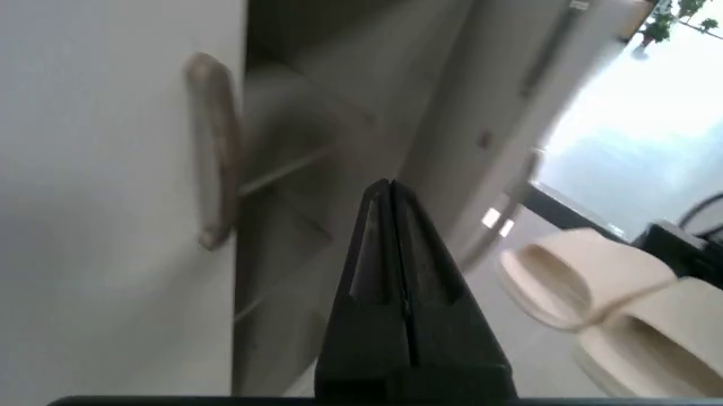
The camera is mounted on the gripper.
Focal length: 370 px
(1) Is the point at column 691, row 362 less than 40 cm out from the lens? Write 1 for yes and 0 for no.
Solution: 1
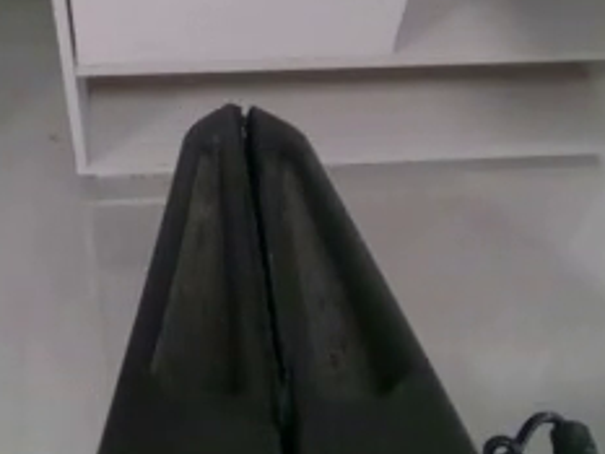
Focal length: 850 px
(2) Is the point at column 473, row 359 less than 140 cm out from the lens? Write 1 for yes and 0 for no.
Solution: 1
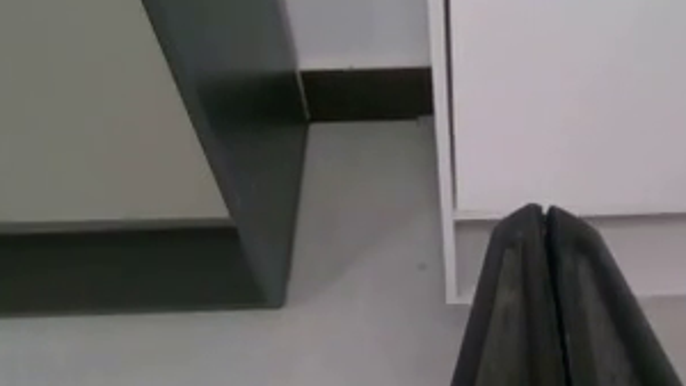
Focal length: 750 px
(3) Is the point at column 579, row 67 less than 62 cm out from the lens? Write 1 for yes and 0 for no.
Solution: 1
